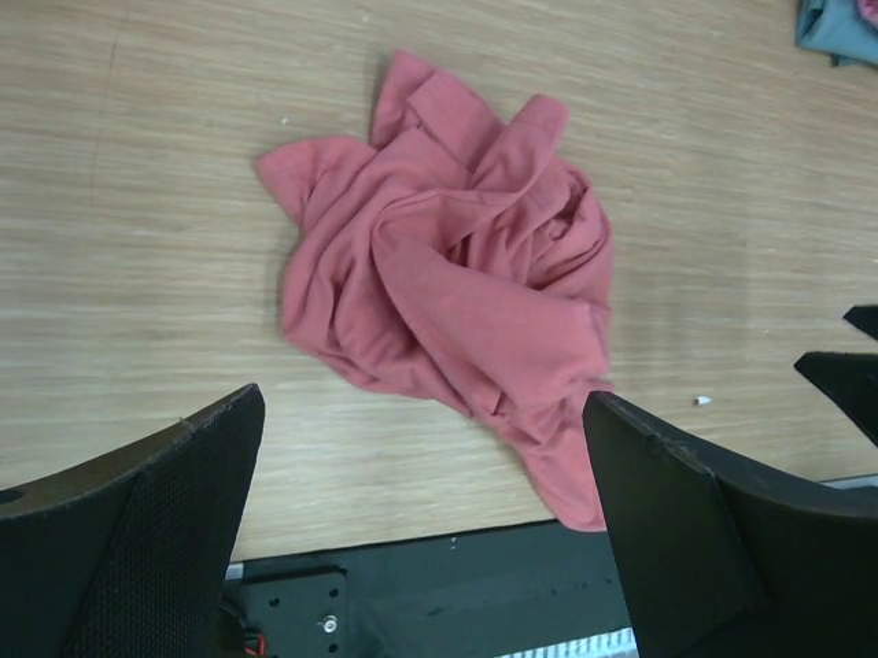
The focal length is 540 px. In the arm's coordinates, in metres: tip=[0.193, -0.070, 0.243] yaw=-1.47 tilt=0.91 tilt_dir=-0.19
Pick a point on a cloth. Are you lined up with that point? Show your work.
Cloth: pixel (446, 280)
Going straight down, the gripper lands at: (314, 352)
Offset right in the picture ≈ 0.071 m
Offset up in the picture ≈ 0.046 m
Picture right, in the arm's axes = (cos(yaw), sin(yaw)) = (cos(-1.47), sin(-1.47)) = (0.101, -0.995)
Picture up, in the arm's axes = (-sin(yaw), cos(yaw)) = (0.995, 0.101)
Move = offset right × picture right + offset up × picture up = 0.071 × (0.101, -0.995) + 0.046 × (0.995, 0.101) = (0.053, -0.066) m
Goal = tip + move = (0.193, -0.070) + (0.053, -0.066) = (0.246, -0.136) m
Distance to move = √(0.053² + (-0.066)²) = 0.085 m
Lined up (within 0.02 m)? 0.085 ≥ 0.02, so no
